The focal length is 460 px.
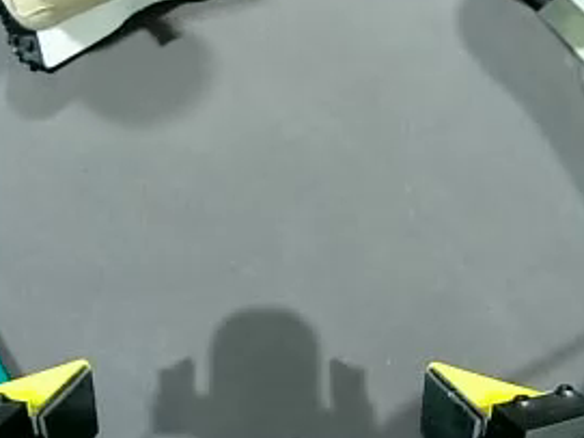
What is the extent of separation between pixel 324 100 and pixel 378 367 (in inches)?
8.11

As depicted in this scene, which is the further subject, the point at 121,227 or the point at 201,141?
the point at 201,141

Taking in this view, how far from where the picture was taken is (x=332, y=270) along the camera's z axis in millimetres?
308

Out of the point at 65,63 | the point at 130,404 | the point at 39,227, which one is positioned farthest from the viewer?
the point at 65,63

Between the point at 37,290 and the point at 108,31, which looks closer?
the point at 37,290

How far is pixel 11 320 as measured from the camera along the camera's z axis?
10.38 inches

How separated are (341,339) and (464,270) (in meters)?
0.11

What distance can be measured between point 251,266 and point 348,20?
0.24 m

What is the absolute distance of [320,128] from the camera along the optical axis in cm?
34.4

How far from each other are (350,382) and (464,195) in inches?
6.65

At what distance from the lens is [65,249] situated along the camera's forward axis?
0.29 metres

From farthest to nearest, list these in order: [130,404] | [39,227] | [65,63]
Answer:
[65,63], [39,227], [130,404]

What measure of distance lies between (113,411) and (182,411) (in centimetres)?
4.5

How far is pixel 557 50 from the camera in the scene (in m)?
0.42

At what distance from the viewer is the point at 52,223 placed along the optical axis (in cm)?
29.1

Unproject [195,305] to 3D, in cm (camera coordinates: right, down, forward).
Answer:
(-6.2, 5.6, 28.7)

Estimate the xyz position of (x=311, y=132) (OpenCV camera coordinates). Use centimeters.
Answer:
(1.5, -6.5, 34.2)

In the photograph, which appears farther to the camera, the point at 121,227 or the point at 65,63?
the point at 65,63

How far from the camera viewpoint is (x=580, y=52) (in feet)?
2.48

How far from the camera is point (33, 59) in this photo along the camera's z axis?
32.0cm

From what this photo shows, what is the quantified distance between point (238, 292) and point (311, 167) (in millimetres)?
106

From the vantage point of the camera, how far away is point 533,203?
13.74 inches

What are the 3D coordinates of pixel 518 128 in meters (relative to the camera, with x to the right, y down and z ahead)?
(0.206, -0.081, 0.373)
